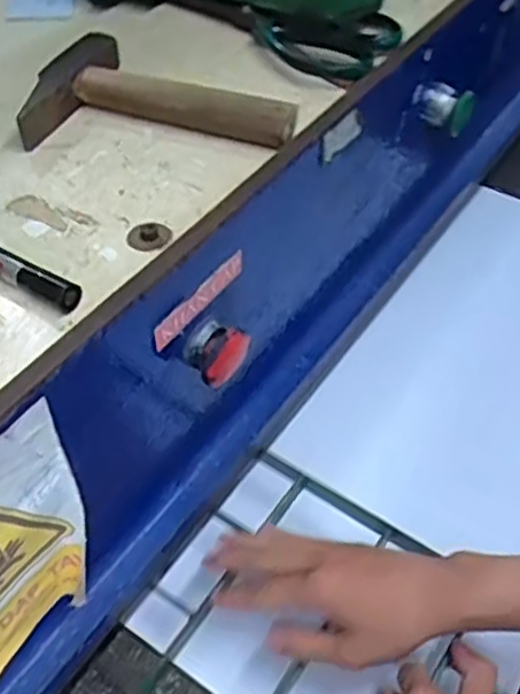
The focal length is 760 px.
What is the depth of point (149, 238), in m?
0.421
